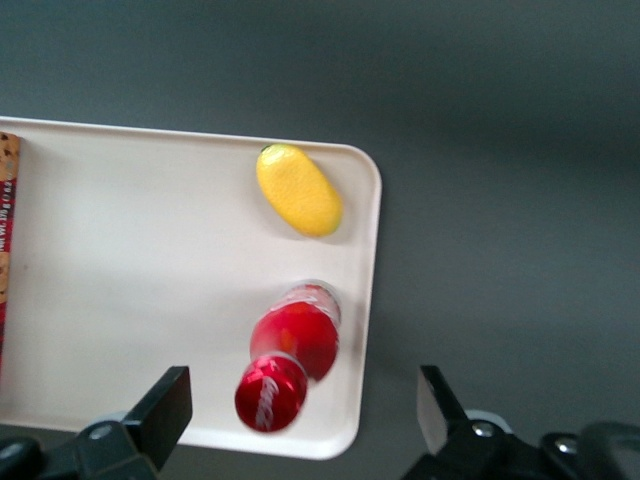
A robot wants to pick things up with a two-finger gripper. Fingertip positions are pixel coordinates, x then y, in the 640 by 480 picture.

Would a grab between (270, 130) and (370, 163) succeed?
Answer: No

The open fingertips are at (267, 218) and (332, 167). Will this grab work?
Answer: Yes

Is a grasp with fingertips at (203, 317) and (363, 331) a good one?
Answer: No

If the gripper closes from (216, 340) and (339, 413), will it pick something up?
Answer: Yes

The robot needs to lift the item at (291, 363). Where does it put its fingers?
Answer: [[229, 356], [328, 394]]

